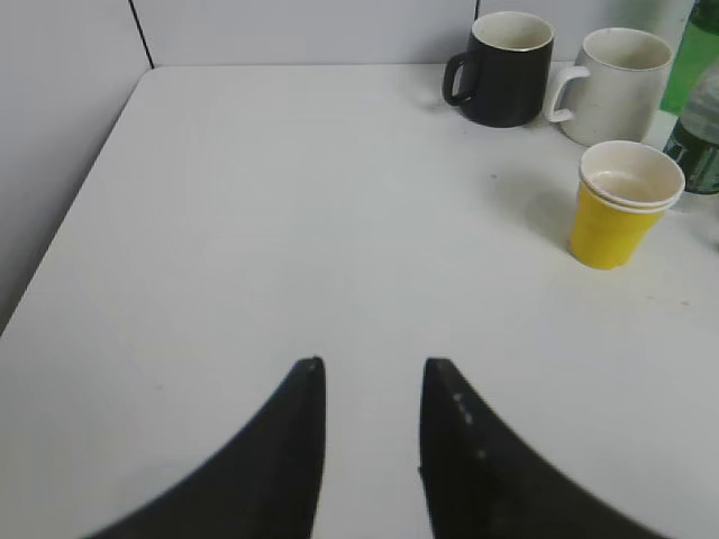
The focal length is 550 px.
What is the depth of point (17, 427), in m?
0.363
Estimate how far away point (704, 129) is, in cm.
44.3
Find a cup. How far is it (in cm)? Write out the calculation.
Location: (612, 87)
Edges: (587, 145), (626, 28)
Size in the image = sqrt((626 - 587)^2 + (145 - 28)^2) = 123 px
True size ≈ 12.0 cm
Depth = focal length * true size / size in the image = 550 * 12.0 / 123 = 53.7 cm
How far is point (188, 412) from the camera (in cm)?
36.9
